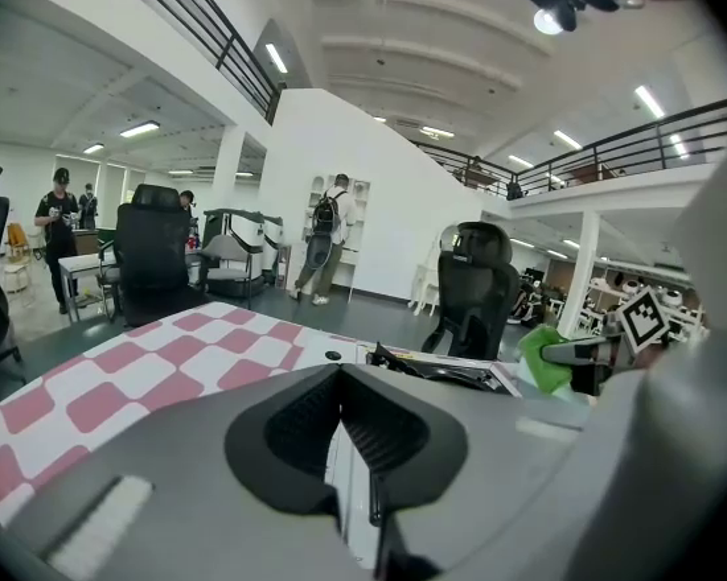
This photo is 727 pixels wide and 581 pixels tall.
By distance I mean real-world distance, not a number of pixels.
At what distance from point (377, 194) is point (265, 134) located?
2324mm

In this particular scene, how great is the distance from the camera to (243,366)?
29.5 centimetres

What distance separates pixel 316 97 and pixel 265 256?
307.0cm

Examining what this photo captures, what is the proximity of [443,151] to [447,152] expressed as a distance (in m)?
0.11

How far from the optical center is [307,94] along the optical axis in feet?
8.26

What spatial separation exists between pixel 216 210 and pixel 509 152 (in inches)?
366.09

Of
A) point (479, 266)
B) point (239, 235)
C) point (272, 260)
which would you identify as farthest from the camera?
point (272, 260)

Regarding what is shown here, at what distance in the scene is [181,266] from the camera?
3.425ft

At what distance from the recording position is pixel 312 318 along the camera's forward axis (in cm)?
222.7

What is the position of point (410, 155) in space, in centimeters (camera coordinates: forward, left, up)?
(285.9, -83.6, 223.5)

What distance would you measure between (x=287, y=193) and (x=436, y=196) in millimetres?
2550

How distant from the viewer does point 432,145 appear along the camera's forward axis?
13.605 feet

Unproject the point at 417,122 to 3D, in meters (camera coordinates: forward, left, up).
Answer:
(5.858, -2.183, 6.204)

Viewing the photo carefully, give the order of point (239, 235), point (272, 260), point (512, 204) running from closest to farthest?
point (239, 235), point (272, 260), point (512, 204)

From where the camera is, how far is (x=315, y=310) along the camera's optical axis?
8.066 ft

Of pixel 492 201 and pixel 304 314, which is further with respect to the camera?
pixel 492 201

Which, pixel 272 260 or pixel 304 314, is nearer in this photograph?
pixel 304 314

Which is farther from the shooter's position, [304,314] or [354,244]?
[354,244]

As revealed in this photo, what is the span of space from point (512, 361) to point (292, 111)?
517.9 cm

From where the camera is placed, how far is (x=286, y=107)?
2.60 meters

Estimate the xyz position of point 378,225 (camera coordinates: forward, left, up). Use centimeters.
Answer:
(312.7, -25.9, 106.2)

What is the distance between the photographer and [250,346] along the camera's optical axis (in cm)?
35.1

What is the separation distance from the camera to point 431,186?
302.7 centimetres
